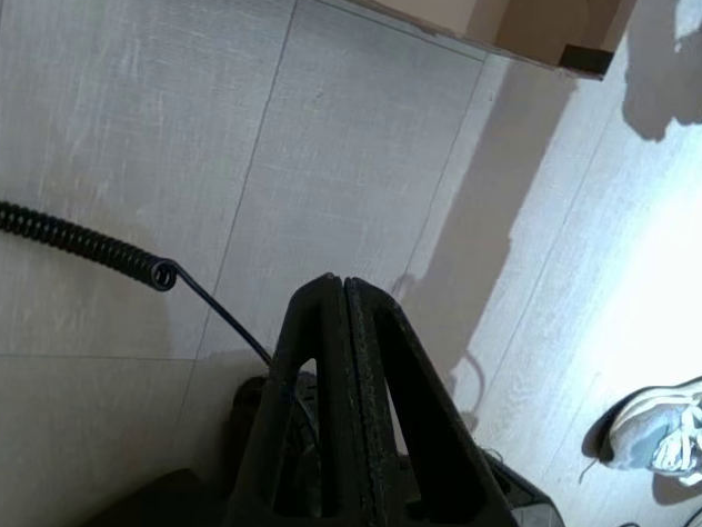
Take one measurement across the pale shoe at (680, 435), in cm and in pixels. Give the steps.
Actual size ≈ 14.1 cm
Edges: (680, 384), (680, 483)
Apparent size = 483 − 384 = 99 px
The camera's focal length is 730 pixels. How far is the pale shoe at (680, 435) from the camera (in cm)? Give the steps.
Depth = focal length × actual size / apparent size = 730 × 14.1 / 99 = 104.0 cm
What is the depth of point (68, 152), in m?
0.520
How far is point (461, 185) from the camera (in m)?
0.705
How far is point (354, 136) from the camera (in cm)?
62.3
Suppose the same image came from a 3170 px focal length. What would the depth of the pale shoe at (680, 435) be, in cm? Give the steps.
Depth = focal length × actual size / apparent size = 3170 × 14.1 / 99 = 451.5 cm
